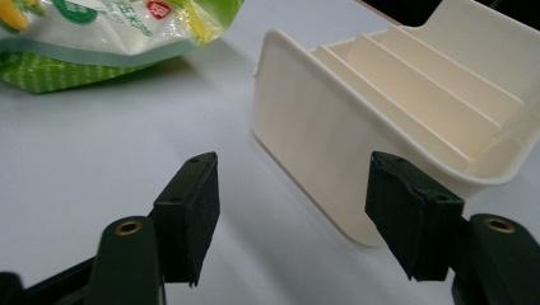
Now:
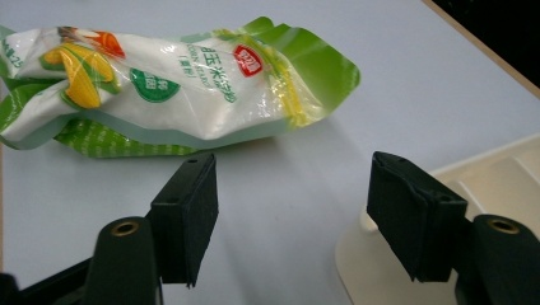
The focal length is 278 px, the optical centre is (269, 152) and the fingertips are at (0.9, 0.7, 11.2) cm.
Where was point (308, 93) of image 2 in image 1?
[209, 17]
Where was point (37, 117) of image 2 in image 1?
out of view
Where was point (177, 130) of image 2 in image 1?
[103, 51]
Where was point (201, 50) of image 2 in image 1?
[116, 3]
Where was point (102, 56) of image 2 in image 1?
out of view
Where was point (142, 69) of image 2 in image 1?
out of view
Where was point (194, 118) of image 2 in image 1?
[116, 38]
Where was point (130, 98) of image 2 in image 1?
[55, 20]
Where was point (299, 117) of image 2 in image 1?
[206, 37]
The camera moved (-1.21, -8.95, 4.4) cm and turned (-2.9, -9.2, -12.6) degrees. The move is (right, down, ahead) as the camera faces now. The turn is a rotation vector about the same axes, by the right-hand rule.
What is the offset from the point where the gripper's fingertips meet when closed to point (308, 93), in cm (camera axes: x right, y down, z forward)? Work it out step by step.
Match in image 1: (209, 17)
Lens distortion: small
Without the rotation = (209, 17) rotated by (2.9, 9.2, 12.6) degrees = (286, -4)
Disparity in y = -4 - 93 = -97 px
Pixels from centre = -4 - 152 = -156 px
Depth = (focal length * move down - pixels from centre * move ahead) / disparity = (278 * (-8.95) - (-156) * 4.4) / (-97) = (-2488.1 - (-686.4)) / (-97) = -1801.7 / (-97) = 18.6 cm
Right of the camera = (x - centre x) * depth / focal length = (308 - 269) * 18.6 / 278 = 2.6 cm
Down from the camera = (y - centre y) * depth / focal length = (93 - 152) * 18.6 / 278 = -3.9 cm
From the fingertips = (right, down, depth) - fingertips = (2.6, -3.9, 18.6) - (0.9, 0.7, 11.2) = (1.7, -4.6, 7.4) cm
Between the fingers? no
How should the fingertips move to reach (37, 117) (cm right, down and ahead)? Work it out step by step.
Match in image 1: out of view, so can't triangulate
Depth ≈ 13.3 cm
Right of the camera = (x - centre x) * depth / focal length = (37 - 269) * 13.3 / 278 = -11.1 cm
Down from the camera = (y - centre y) * depth / focal length = (117 - 152) * 13.3 / 278 = -1.7 cm
From the fingertips = (right, down, depth) - fingertips = (-11.1, -1.7, 13.3) - (0.9, 0.7, 11.2) = (-12.0, -2.4, 2.1) cm
Between the fingers? no
